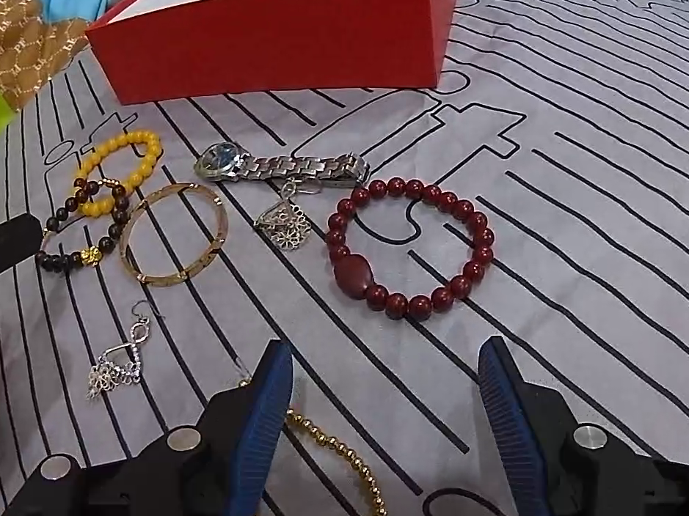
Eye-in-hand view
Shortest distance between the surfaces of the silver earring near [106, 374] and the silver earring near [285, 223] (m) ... 0.058
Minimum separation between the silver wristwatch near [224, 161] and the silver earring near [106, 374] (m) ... 0.069
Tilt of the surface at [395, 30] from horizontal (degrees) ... 89
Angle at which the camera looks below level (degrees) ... 52
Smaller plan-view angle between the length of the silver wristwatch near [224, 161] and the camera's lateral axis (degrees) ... 14
